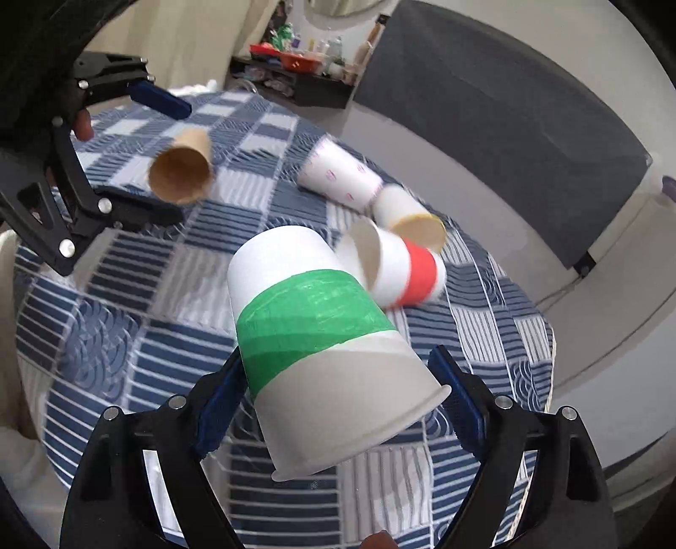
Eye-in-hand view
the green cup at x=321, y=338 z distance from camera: 7.3cm.
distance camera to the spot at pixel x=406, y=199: 27.4cm.
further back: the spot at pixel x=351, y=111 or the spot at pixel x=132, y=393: The spot at pixel x=351, y=111.
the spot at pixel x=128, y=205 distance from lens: 8.6cm.
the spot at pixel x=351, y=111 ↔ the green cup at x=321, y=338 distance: 123.1cm.
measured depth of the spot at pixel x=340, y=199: 30.9cm.
